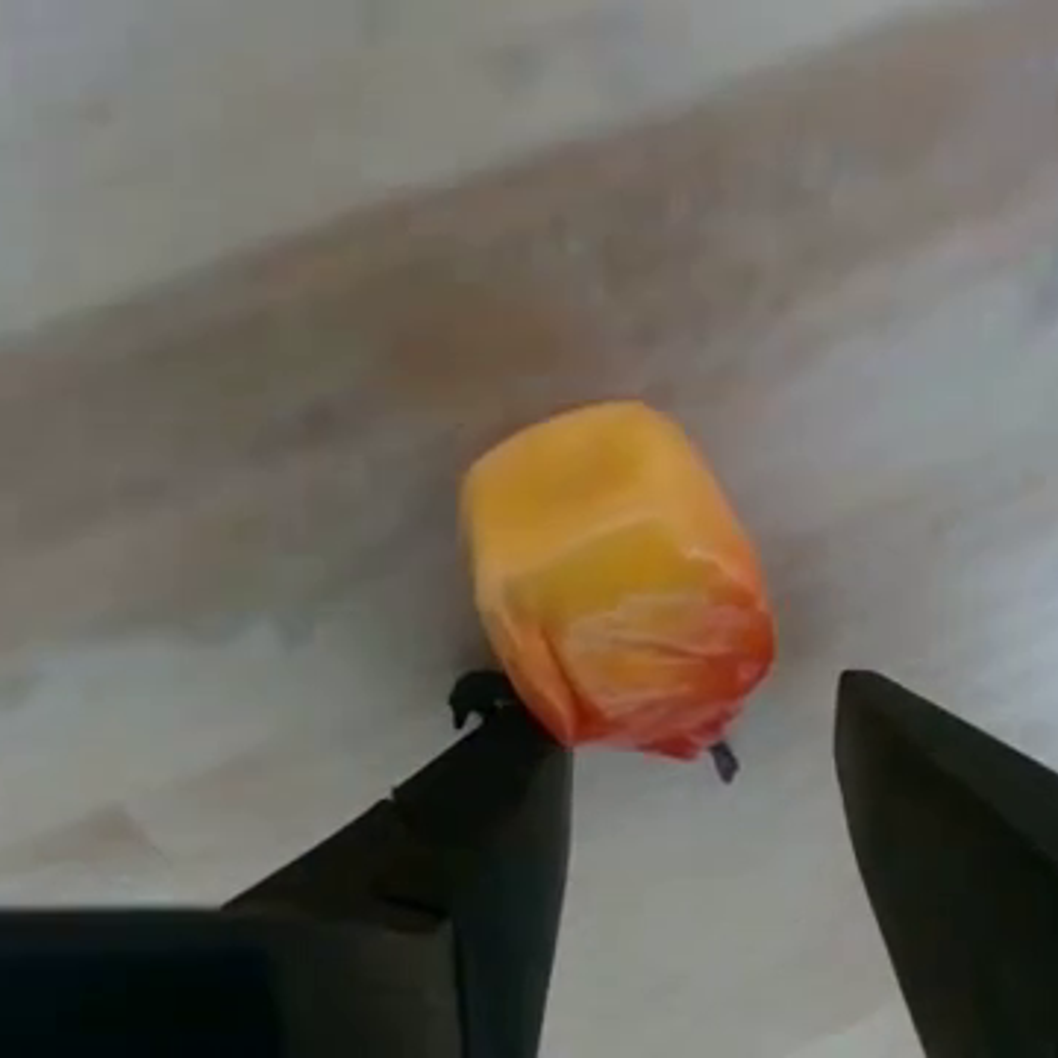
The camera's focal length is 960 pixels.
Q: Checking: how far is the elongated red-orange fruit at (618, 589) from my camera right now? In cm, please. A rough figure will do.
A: About 8 cm.
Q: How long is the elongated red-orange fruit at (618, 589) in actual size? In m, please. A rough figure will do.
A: About 0.03 m.
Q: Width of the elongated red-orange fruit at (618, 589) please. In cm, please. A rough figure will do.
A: About 2 cm.
